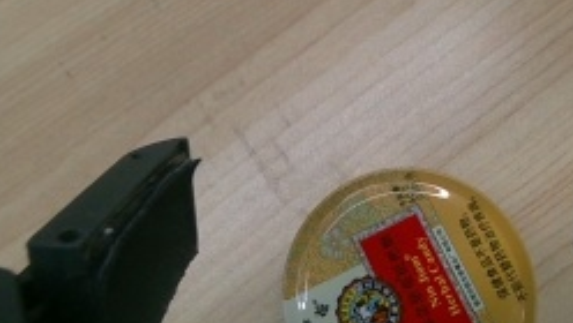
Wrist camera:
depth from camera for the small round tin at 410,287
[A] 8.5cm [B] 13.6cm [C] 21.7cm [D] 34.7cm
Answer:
B
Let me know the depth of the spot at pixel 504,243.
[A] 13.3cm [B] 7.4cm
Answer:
A
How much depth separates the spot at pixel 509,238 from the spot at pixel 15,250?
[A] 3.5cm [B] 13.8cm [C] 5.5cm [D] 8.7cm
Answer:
C
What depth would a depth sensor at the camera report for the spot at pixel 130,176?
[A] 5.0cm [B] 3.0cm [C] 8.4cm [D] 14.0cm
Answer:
C
